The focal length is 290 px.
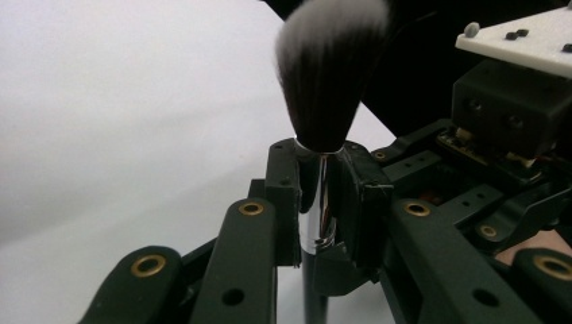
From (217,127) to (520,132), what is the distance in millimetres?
225

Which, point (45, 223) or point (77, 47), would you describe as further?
point (77, 47)

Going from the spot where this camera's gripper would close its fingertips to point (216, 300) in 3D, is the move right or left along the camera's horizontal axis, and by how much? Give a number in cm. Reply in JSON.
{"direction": "left", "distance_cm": 2.2}

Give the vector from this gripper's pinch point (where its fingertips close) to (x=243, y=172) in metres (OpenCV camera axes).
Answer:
(-0.047, 0.003, 0.147)

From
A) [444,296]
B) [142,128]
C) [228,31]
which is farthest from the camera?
[228,31]

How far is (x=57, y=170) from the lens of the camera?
0.174 metres

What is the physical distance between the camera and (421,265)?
0.185 ft

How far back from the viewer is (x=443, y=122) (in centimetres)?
17.6

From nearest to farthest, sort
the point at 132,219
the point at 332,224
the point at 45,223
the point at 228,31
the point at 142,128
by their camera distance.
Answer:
the point at 332,224 < the point at 45,223 < the point at 132,219 < the point at 142,128 < the point at 228,31

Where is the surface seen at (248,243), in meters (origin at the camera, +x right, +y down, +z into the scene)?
(-0.008, 0.018, 0.062)

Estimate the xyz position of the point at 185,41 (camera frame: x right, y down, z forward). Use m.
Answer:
(-0.114, -0.138, 0.334)

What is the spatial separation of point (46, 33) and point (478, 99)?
30.9 centimetres

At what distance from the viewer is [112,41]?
269 millimetres

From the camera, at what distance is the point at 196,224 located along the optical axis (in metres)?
0.203

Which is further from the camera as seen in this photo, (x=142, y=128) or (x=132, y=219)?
(x=142, y=128)

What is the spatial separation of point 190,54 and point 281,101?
11.7 cm

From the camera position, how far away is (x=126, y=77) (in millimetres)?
251

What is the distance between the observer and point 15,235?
145 mm

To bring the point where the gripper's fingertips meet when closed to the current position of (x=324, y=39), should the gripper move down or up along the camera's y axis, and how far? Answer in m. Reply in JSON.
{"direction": "up", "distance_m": 0.038}

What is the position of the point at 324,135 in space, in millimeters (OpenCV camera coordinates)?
(12, -8, 89)

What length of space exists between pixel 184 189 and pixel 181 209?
0.017 meters

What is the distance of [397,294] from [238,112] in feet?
0.864

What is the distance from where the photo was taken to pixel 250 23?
1.493ft

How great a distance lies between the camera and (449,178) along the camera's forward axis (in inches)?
5.85

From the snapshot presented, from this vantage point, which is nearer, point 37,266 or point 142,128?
point 37,266

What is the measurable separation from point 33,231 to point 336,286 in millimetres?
157

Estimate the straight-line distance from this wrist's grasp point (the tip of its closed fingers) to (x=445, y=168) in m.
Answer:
0.081
